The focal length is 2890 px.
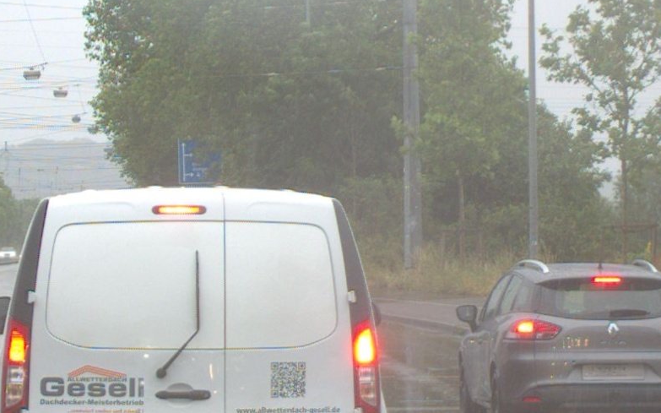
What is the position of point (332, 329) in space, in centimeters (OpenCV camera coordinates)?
(1, 52, 1231)

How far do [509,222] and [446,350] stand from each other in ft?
220

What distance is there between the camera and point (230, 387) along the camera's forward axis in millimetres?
12253

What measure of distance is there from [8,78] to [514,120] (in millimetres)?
60832

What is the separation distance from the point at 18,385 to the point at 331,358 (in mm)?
1347

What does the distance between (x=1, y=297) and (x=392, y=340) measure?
5.51 ft

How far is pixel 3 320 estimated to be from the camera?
1490 centimetres

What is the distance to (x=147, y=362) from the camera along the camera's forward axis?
1223 cm

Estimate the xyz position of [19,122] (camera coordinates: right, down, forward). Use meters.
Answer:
(-1.32, -0.36, 12.27)

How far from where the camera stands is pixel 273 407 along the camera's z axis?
40.3 ft

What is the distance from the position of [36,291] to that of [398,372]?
230 cm

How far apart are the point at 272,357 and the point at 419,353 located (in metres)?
0.64

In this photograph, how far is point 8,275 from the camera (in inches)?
482

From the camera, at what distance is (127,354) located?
482 inches

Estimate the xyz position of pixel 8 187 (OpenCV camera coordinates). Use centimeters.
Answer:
(-136, -8, 1224)

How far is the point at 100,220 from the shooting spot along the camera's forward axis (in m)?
12.3

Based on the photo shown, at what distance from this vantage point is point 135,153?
12346 mm

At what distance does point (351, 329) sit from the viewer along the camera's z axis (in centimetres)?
1232
